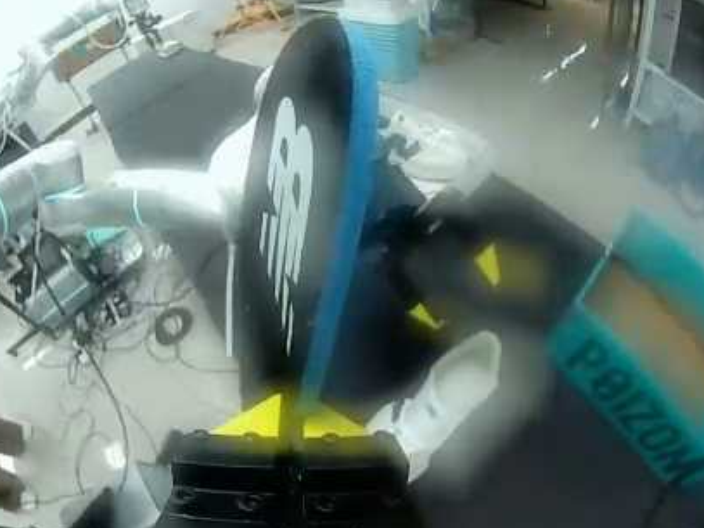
- Depth reading at point x=460, y=483?
- 457 mm
- Is the camera closer to the insole at x=293, y=208 than to point x=516, y=395?
- yes
- Where along the depth axis is point x=151, y=264, counting from the camera?
- 1781 mm
- Checking: how far is point x=163, y=255 from my camera right now?
- 1800 mm
- which one is more distant point x=563, y=35 or point x=544, y=293
- point x=563, y=35
- Distance, the insole at x=293, y=208 to point x=163, y=255?
- 1966 mm
- What's the camera's distance to point x=217, y=319?
- 674 mm
